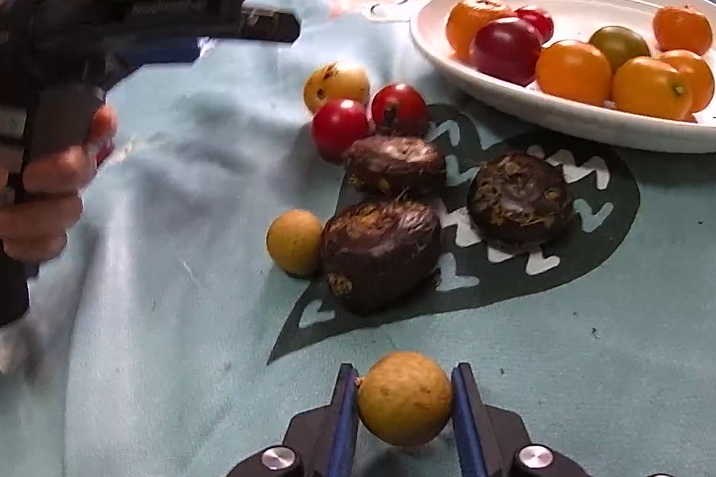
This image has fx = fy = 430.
Operator: Please work out how wide the speckled yellow fruit at <404, 397> is. (Unit: inches) Tell me briefly.
Robot: Maybe 1.0 inches.
Operator: Tell me the distance from the viewpoint to the large orange mandarin at <469, 14>. (Unit: inches) Tell me briefly.
Robot: Around 8.5 inches.
Operator: i need the depth for the speckled yellow fruit at <404, 397>
(Unit: inches) Tell me briefly.
Robot: Approximately 4.1 inches.
